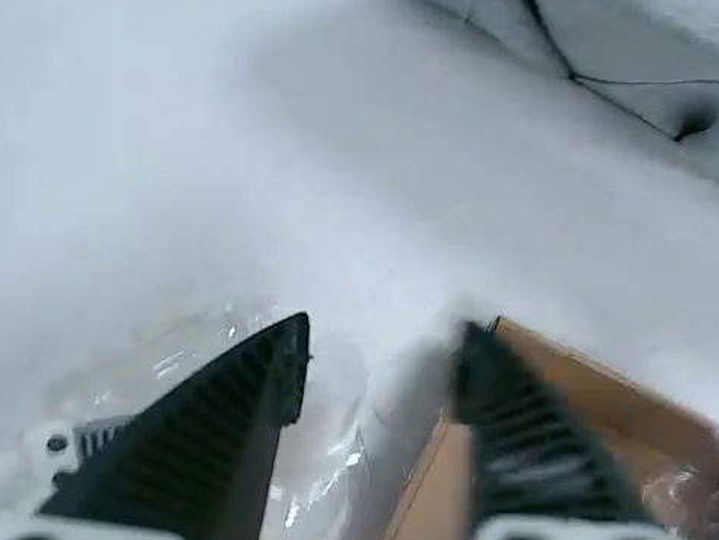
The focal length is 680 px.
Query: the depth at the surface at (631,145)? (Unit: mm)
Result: ~476 mm
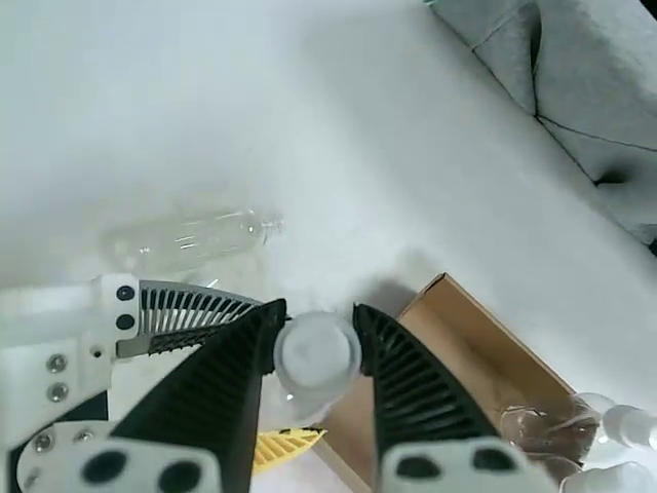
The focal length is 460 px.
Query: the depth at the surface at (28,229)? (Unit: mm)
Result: ~343 mm
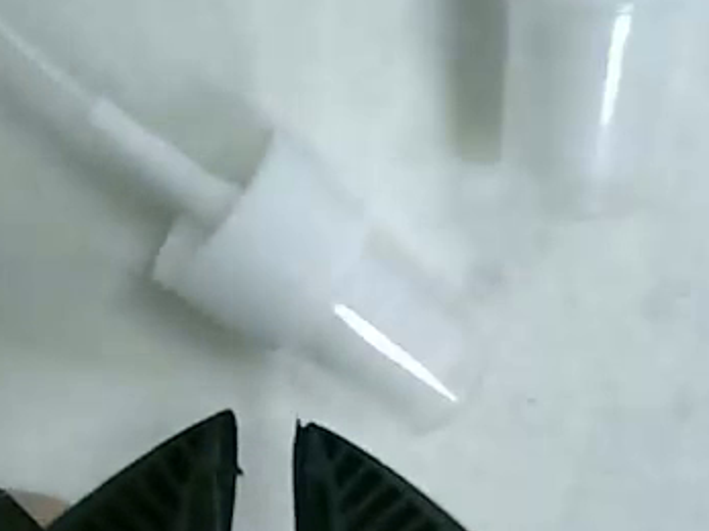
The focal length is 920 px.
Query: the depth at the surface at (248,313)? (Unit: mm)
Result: ~144 mm
